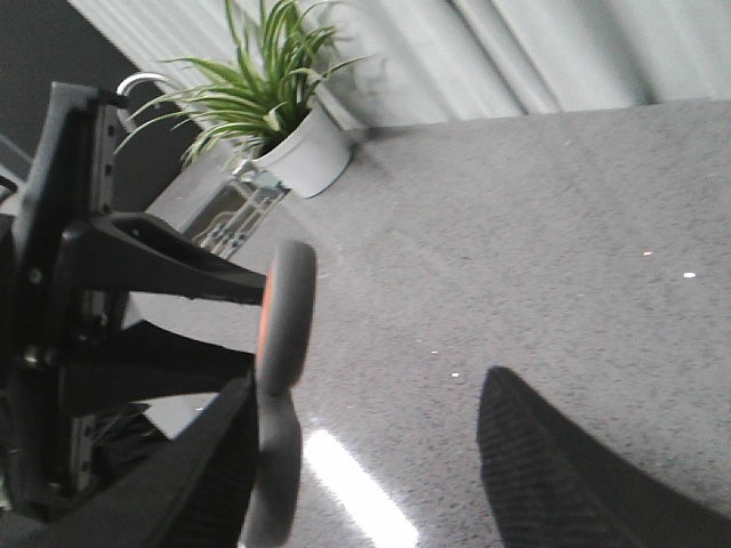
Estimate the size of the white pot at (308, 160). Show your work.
Physical size ~ 16.0 cm
Opposite edges: (281, 181), (340, 129)
Size in the image = sqrt((340 - 281)**2 + (181 - 129)**2) = 79 px
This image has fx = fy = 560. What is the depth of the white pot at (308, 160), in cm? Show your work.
Depth = focal length * physical size / size in the image = 560 * 16.0 / 79 = 113.4 cm
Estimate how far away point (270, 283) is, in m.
0.143
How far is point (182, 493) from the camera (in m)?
0.073
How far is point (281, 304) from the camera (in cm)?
13.5
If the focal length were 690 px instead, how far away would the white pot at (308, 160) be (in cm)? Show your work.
Depth = focal length * physical size / size in the image = 690 * 16.0 / 79 = 139.7 cm
